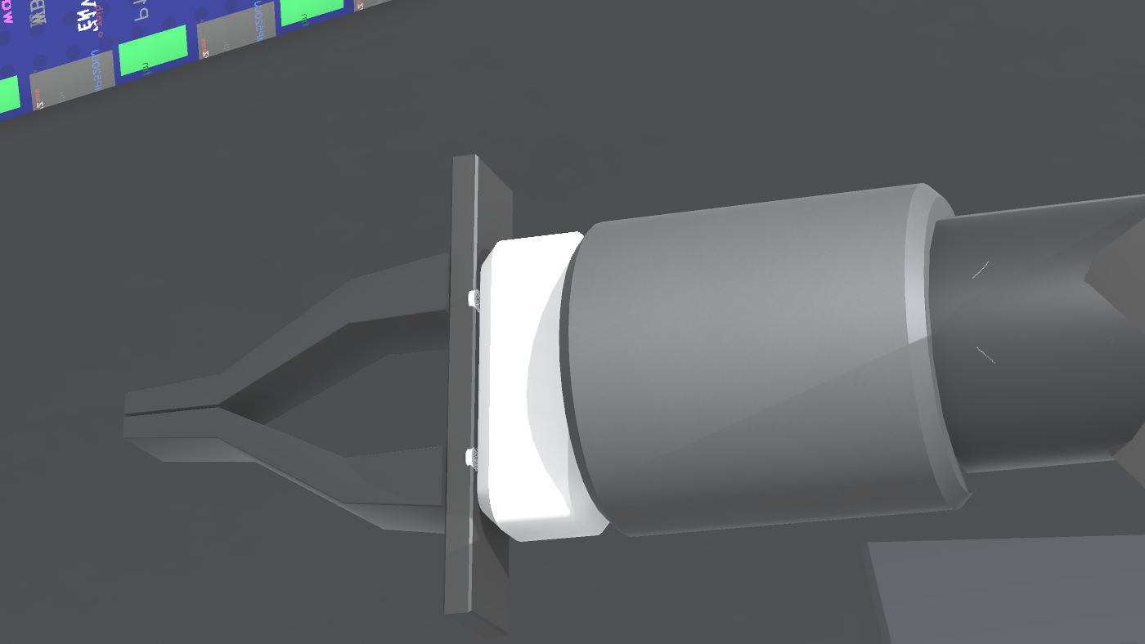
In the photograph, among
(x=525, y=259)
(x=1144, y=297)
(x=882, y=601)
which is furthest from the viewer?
(x=882, y=601)

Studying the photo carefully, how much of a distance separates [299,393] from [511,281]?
59mm

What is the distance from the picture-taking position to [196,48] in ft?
9.267

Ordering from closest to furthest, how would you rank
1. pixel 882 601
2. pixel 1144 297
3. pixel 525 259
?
pixel 1144 297, pixel 525 259, pixel 882 601

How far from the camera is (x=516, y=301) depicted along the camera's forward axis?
57.5 cm

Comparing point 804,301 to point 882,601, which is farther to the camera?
point 882,601

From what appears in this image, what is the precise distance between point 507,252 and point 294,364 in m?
0.052

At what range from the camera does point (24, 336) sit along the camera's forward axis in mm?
2378

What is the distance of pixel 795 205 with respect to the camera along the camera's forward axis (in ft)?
1.813

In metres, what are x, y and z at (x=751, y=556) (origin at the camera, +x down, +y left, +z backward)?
(0.176, -0.134, -2.112)

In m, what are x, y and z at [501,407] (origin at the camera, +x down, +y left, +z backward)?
(0.017, 0.014, -0.569)

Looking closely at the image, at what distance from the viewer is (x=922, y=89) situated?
2.781 m

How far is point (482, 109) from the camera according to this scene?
2741mm

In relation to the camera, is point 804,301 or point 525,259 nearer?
point 804,301

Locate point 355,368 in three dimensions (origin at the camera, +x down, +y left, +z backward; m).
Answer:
(0.010, 0.047, -0.606)

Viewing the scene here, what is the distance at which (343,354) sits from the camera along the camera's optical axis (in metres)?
0.598

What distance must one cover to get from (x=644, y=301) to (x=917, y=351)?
5.4 centimetres

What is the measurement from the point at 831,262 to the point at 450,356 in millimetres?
88

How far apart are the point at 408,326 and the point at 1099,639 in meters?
0.316

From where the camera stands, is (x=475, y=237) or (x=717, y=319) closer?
(x=717, y=319)

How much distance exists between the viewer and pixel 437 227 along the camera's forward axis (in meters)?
2.540

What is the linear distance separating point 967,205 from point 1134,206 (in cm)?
206.4

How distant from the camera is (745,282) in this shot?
538mm
